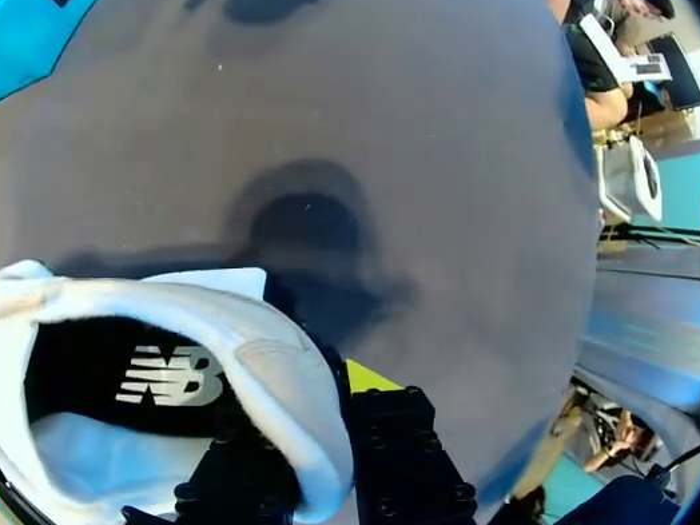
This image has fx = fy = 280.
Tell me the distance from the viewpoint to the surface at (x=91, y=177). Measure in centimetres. 14.5 centimeters
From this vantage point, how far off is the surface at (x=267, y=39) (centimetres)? 16.3 centimeters
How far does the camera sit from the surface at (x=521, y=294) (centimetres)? 21.2 centimeters
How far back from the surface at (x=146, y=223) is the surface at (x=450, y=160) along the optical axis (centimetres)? 3.4 centimeters
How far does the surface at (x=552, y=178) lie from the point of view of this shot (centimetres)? 21.2 centimeters
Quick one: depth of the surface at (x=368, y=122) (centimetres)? 18.0 centimeters
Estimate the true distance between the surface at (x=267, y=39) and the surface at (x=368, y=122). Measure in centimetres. 10.8 centimeters
